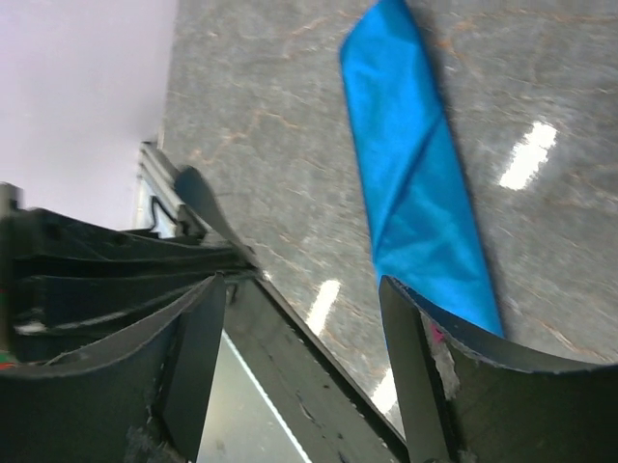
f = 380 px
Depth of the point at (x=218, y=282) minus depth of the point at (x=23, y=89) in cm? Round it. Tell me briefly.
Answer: -44 centimeters, approximately.
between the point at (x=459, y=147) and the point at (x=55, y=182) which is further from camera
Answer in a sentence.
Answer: The more distant is the point at (x=55, y=182).
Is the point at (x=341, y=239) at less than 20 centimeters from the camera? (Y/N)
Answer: N
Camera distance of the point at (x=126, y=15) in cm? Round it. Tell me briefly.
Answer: 61 centimeters, roughly.
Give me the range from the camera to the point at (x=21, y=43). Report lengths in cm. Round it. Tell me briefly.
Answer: Roughly 55 centimeters.
